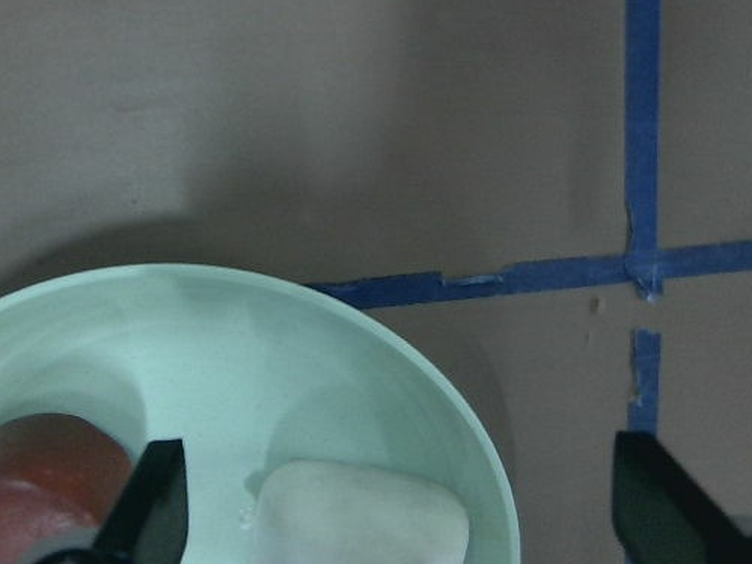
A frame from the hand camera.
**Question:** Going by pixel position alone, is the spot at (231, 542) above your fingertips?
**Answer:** no

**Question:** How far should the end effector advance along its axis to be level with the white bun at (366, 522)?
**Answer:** about 3.1 cm

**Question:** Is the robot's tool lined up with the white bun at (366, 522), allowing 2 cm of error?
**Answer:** no

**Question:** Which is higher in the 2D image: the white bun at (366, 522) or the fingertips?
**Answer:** the fingertips

